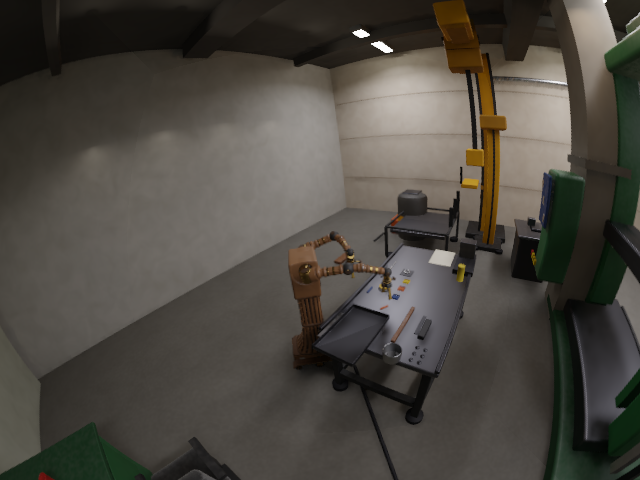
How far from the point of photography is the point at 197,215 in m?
4.100

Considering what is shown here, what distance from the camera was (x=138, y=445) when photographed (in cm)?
132.2

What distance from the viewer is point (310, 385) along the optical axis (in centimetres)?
215.7

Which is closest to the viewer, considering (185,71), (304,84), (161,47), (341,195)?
(161,47)

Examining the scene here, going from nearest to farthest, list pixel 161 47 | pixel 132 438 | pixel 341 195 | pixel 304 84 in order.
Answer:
pixel 132 438, pixel 161 47, pixel 304 84, pixel 341 195

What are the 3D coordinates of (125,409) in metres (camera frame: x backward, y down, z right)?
(-1.689, 1.942, -2.229)

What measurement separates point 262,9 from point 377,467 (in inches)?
198.31

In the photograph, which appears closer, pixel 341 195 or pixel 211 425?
pixel 211 425

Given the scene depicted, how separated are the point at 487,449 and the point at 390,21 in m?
6.123

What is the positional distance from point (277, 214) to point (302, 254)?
3765mm

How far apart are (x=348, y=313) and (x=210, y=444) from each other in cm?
179.4

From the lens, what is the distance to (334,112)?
22.088 feet

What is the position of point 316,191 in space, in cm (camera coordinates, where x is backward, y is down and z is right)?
(-664.4, -133.1, -9.6)

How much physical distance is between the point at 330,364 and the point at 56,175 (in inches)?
179.33

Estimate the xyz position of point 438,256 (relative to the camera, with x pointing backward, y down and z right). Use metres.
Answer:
(-2.566, 0.188, 1.348)

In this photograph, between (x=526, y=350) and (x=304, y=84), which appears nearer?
(x=526, y=350)

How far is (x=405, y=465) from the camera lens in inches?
48.58

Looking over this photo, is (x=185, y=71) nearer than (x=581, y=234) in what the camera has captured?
No

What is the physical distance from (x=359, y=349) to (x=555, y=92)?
21.475ft

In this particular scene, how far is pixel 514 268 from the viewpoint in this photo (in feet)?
9.947

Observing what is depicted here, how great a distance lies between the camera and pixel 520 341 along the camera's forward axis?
200.7 cm

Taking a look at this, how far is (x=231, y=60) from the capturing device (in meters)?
3.876

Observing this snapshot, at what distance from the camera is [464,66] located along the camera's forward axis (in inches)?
97.76
